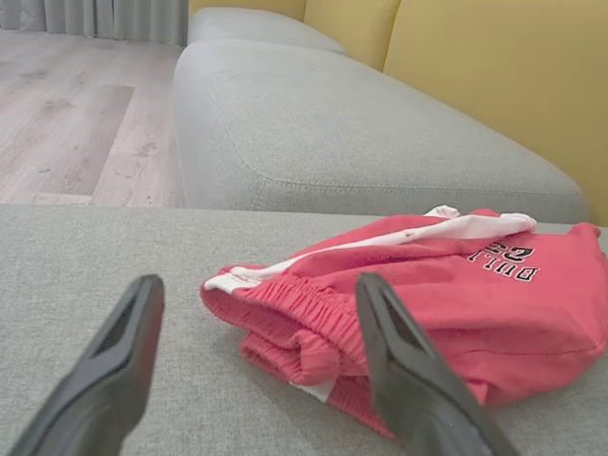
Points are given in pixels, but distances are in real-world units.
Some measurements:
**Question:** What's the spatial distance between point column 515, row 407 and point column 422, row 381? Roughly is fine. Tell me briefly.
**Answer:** Around 20cm.

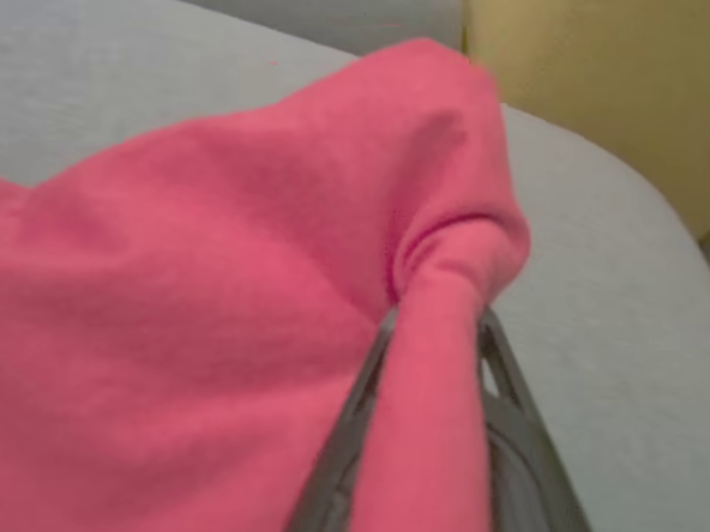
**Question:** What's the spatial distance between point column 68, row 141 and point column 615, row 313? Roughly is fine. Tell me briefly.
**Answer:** Around 24cm.

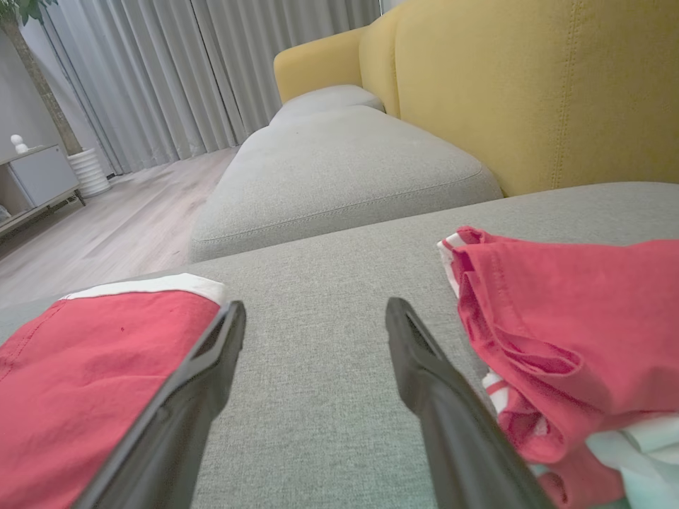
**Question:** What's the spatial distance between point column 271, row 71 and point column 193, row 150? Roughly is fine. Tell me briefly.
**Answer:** Around 112cm.

